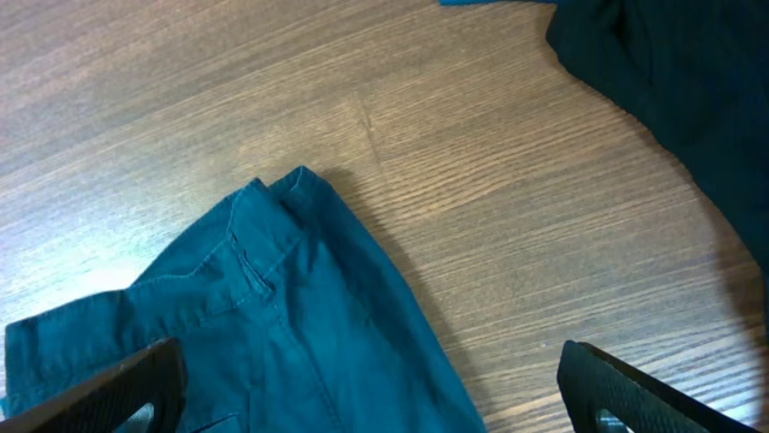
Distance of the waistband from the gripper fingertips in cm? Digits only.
26.2
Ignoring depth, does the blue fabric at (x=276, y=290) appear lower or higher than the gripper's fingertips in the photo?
Higher.
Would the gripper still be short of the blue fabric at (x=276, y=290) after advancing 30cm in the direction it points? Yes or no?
No.
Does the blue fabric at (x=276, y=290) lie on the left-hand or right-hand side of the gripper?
left
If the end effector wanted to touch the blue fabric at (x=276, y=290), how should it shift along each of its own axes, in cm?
left by 6.6, then down by 7.2, then forward by 12.9
